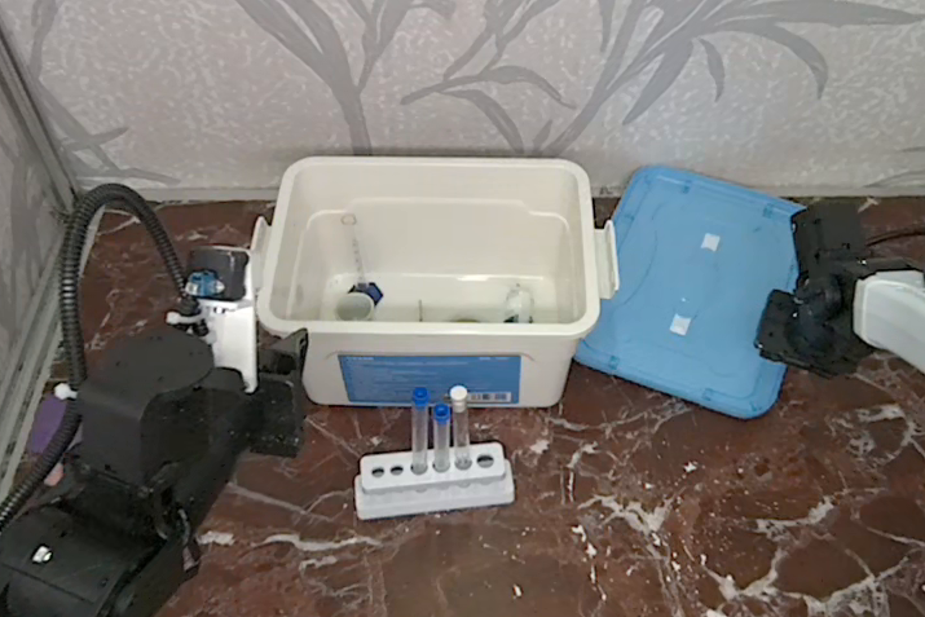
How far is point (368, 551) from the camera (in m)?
0.94
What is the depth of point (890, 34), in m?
1.12
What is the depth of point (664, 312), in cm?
112.4
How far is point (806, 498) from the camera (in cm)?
97.8
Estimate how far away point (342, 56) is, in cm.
112.9
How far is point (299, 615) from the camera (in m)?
0.90
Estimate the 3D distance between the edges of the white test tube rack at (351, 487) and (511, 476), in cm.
15.9
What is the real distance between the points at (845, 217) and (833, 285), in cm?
10.2
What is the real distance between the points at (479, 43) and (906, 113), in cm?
55.3
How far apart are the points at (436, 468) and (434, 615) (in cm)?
13.6
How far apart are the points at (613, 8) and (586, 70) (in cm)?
9.1
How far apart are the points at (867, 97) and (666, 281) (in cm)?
34.5
